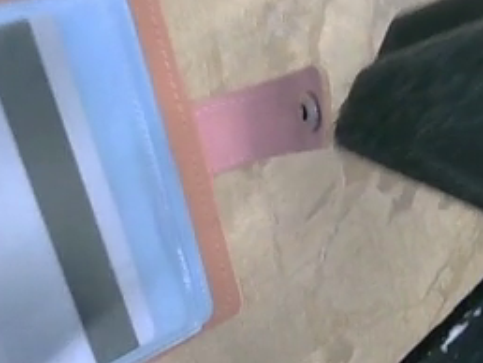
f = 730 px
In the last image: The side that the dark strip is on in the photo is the left.
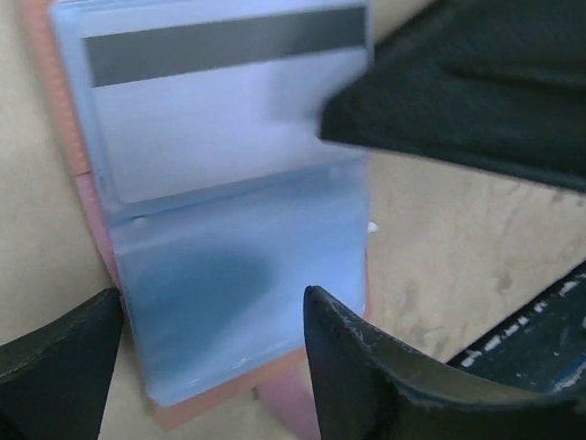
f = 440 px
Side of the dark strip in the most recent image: left.
